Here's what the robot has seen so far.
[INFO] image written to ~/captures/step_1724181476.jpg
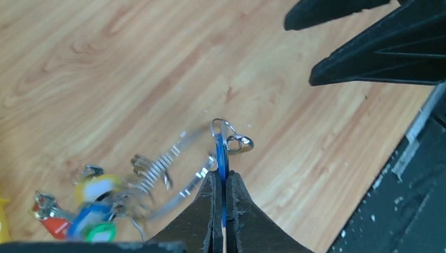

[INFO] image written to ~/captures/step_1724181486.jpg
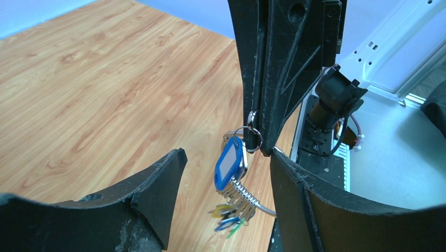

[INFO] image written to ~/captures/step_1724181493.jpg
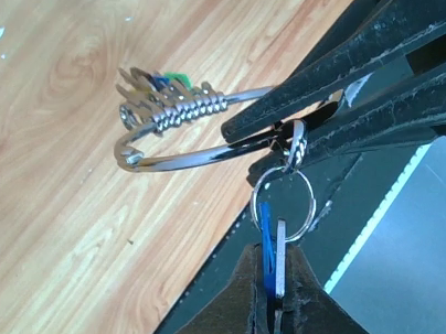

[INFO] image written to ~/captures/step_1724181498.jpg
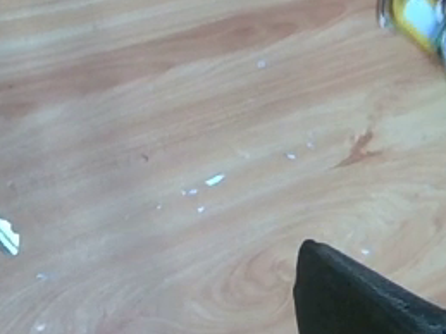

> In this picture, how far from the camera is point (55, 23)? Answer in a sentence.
From the viewpoint of this photo, point (55, 23) is 10.8 inches away.
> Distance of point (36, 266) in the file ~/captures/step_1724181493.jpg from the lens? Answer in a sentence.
Measured from the camera, point (36, 266) in the file ~/captures/step_1724181493.jpg is 13.5 inches away.
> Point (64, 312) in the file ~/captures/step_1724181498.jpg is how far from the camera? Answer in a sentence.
In camera coordinates, point (64, 312) in the file ~/captures/step_1724181498.jpg has a depth of 10.4 inches.
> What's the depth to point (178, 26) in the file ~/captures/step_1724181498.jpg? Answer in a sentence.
Seen from the camera, point (178, 26) in the file ~/captures/step_1724181498.jpg lies at a depth of 11.8 inches.
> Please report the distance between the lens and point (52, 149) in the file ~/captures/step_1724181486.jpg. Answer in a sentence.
In camera coordinates, point (52, 149) in the file ~/captures/step_1724181486.jpg has a depth of 15.0 inches.
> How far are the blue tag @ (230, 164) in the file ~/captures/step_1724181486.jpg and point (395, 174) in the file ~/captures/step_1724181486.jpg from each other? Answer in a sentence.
The straight-line distance between the blue tag @ (230, 164) in the file ~/captures/step_1724181486.jpg and point (395, 174) in the file ~/captures/step_1724181486.jpg is 21.0 inches.
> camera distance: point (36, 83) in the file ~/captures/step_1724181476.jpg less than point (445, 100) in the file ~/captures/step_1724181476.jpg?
Yes
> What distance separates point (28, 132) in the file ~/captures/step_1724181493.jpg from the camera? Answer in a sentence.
Point (28, 132) in the file ~/captures/step_1724181493.jpg is at a depth of 12.9 inches.
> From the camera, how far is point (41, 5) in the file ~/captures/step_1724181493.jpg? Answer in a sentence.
The depth of point (41, 5) in the file ~/captures/step_1724181493.jpg is 12.5 inches.
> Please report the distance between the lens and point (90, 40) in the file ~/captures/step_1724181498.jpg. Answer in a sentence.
Point (90, 40) in the file ~/captures/step_1724181498.jpg lies at roughly 11.0 inches from the camera.
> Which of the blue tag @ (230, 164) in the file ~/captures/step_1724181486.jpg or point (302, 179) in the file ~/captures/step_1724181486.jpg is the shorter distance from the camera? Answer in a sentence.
From the camera's viewpoint, the closer of the blue tag @ (230, 164) in the file ~/captures/step_1724181486.jpg and point (302, 179) in the file ~/captures/step_1724181486.jpg is point (302, 179) in the file ~/captures/step_1724181486.jpg.
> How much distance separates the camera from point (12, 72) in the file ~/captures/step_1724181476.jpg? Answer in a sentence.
Relative to the camera, point (12, 72) in the file ~/captures/step_1724181476.jpg sits at a depth of 14.9 inches.
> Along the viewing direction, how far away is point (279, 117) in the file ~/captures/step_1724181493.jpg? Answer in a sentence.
The distance between the lens and point (279, 117) in the file ~/captures/step_1724181493.jpg is 4.8 inches.
